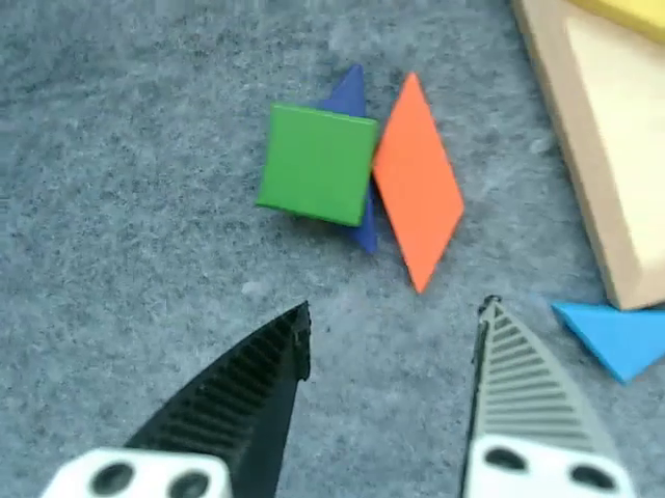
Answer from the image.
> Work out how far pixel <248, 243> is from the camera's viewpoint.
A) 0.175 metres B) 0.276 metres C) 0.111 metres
A
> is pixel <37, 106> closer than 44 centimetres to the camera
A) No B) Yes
B
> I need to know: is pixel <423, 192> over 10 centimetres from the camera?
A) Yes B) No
A
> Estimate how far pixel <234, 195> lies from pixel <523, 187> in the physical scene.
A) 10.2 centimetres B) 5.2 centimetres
A
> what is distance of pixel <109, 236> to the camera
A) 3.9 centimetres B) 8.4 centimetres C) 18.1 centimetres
C
